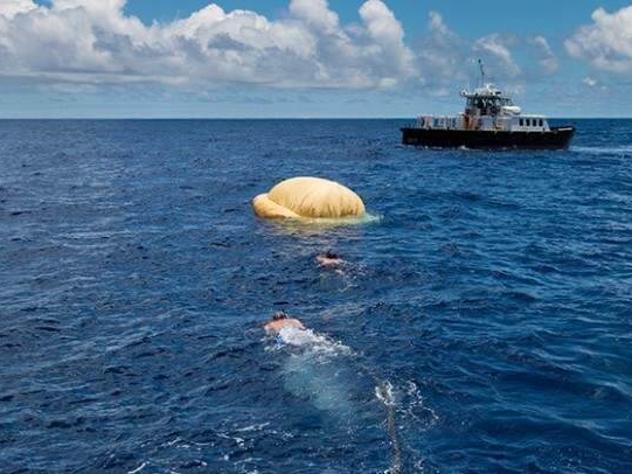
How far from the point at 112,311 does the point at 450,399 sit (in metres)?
10.9

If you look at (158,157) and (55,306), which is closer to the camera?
(55,306)

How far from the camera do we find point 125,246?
88.9 ft

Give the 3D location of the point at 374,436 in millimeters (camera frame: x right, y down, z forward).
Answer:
(1123, 3829, 11720)

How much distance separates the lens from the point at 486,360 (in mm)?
15442

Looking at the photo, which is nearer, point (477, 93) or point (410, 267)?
point (410, 267)

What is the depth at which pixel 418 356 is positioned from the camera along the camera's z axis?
15.6 meters

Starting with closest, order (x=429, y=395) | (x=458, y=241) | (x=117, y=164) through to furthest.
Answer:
(x=429, y=395) < (x=458, y=241) < (x=117, y=164)

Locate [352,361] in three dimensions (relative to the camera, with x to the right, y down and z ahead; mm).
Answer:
(899, 3089, 15134)

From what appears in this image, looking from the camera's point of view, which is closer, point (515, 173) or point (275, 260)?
point (275, 260)

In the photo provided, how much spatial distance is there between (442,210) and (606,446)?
1041 inches

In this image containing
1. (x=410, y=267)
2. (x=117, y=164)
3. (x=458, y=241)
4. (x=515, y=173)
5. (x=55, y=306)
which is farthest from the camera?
(x=117, y=164)

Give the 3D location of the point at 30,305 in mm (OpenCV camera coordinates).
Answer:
(-9038, 2167, 19319)

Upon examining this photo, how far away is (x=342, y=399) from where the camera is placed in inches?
519

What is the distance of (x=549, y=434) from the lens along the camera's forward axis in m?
11.9

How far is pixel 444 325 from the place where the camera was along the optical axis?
17785 mm

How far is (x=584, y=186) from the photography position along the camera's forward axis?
155 feet

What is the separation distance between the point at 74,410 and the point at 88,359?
104 inches

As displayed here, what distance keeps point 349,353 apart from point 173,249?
13.5m

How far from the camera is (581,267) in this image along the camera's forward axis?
23.7 metres

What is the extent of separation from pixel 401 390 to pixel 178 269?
494 inches

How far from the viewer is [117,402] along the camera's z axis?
1325 centimetres

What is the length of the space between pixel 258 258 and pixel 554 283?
1129 centimetres
